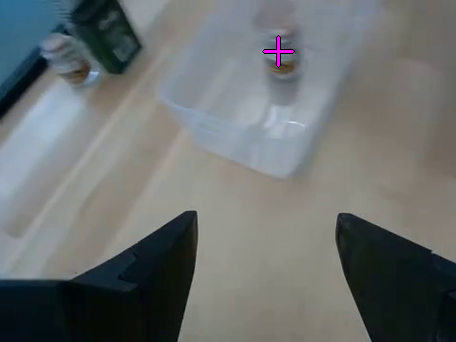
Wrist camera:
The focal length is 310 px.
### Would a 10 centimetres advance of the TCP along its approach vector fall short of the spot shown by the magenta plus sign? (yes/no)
Yes

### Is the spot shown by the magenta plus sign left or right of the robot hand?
Right, I think.

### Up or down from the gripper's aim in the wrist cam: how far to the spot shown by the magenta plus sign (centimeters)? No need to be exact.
Go 7 centimetres up.

